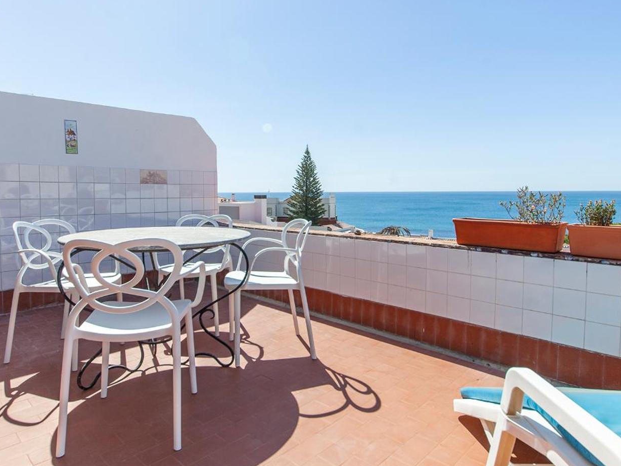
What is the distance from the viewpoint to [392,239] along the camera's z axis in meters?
3.21

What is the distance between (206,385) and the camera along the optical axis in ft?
7.89

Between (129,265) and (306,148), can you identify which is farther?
(306,148)

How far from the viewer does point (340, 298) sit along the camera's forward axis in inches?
141

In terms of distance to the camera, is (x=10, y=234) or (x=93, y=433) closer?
(x=93, y=433)

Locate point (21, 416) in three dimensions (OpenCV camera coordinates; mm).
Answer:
(-1580, 988, 2043)

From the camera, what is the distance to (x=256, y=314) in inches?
151

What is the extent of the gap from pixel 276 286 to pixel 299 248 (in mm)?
320

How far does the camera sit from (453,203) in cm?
6597

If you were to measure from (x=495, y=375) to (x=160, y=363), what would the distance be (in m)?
2.32

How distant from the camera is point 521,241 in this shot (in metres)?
2.56

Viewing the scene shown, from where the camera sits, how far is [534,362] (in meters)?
2.54

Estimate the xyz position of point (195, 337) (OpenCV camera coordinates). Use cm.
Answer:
(-99, 88, 321)

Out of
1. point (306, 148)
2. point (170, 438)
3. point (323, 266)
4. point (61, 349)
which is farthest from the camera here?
point (306, 148)

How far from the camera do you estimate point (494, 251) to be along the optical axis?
2651 mm

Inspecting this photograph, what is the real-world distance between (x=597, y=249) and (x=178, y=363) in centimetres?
245

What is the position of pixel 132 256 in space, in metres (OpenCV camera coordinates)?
(-0.79, 0.10, 1.63)

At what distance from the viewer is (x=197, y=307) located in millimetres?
3676

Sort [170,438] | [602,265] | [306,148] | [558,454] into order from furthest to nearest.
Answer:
[306,148] → [602,265] → [170,438] → [558,454]

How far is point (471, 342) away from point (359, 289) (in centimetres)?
100

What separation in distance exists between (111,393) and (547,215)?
3.02 metres

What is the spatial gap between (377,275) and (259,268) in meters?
1.64

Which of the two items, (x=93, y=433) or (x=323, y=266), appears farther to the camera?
(x=323, y=266)
